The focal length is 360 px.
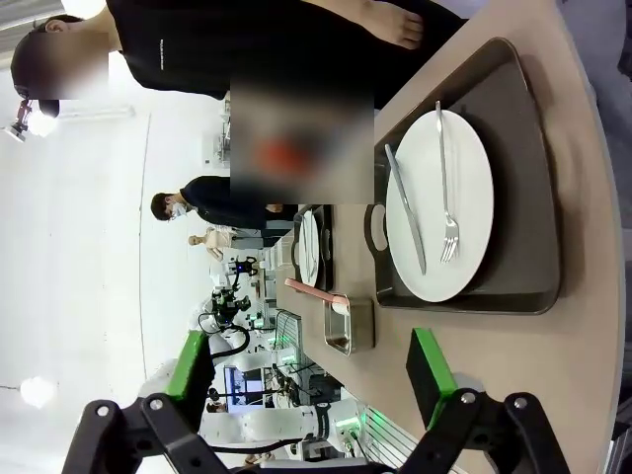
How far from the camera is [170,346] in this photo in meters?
4.207

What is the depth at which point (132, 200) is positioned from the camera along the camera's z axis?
3958 millimetres

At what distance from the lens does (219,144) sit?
4332mm

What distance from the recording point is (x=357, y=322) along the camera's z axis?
680 millimetres

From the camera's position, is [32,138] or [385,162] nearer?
[385,162]

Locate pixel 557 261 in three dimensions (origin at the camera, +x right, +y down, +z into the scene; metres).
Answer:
(0.216, 0.016, 0.272)

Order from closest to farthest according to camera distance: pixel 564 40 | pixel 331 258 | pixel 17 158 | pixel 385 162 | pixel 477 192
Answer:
1. pixel 564 40
2. pixel 477 192
3. pixel 385 162
4. pixel 331 258
5. pixel 17 158

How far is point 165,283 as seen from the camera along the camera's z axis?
4161 mm

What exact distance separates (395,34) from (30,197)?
468.6 cm

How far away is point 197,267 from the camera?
169.64 inches

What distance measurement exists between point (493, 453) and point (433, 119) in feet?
1.473

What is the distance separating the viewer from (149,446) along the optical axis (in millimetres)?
90

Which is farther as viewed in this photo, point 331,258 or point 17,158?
point 17,158

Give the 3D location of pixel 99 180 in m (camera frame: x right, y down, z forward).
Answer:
(-2.674, -0.769, 3.785)

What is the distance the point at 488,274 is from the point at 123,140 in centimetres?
454.1

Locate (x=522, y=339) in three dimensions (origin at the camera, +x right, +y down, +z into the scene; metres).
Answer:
(0.220, 0.103, 0.331)

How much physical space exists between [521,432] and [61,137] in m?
4.976

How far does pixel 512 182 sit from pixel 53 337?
498.3 centimetres

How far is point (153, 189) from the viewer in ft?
13.280

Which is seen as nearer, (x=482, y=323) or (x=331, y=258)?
(x=482, y=323)

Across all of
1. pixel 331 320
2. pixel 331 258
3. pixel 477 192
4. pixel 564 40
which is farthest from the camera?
pixel 331 258

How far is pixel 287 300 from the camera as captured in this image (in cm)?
248.9

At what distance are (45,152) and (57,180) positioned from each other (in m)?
0.421
